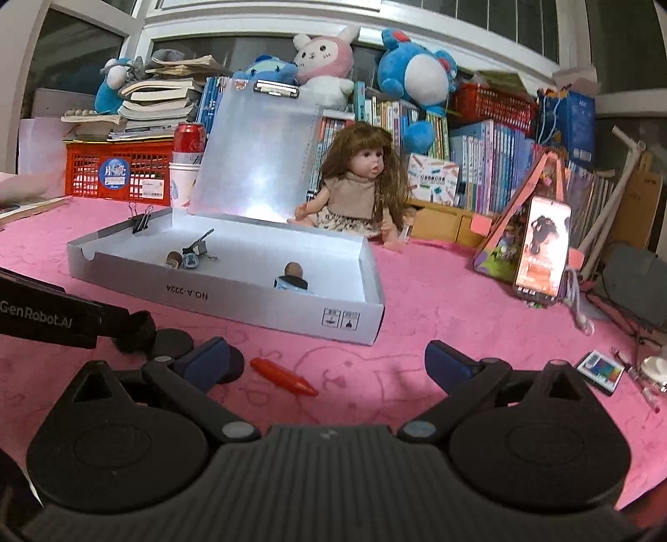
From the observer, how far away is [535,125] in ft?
2.091

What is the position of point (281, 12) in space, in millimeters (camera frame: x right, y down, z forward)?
(-139, -739, 678)

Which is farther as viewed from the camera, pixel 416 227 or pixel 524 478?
pixel 416 227

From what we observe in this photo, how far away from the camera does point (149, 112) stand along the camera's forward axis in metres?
0.554

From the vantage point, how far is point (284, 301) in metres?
0.227

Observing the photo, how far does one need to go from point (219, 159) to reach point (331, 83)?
1.060ft

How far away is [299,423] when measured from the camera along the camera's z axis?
15.3 centimetres

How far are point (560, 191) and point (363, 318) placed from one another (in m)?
0.431

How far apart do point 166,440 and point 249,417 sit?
0.113 m

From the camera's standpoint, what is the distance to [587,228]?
0.596 meters

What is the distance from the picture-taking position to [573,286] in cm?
40.2

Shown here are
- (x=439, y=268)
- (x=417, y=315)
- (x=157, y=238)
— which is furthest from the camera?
(x=439, y=268)

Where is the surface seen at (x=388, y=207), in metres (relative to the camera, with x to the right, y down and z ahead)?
(0.112, -0.110, 0.576)

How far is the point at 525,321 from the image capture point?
1.097ft

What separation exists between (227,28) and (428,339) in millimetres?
975

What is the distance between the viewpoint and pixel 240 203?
0.584 meters

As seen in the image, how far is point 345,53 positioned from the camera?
0.644 m

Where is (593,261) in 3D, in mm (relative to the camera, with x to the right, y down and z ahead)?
(673, -10, 581)

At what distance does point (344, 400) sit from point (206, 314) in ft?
0.422

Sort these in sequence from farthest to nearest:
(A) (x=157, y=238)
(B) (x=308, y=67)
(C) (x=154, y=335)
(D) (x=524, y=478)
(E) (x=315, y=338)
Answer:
(B) (x=308, y=67)
(A) (x=157, y=238)
(E) (x=315, y=338)
(C) (x=154, y=335)
(D) (x=524, y=478)

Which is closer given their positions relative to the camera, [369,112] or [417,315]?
[417,315]

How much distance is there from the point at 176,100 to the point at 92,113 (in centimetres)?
24.5

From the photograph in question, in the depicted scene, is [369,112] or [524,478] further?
[369,112]
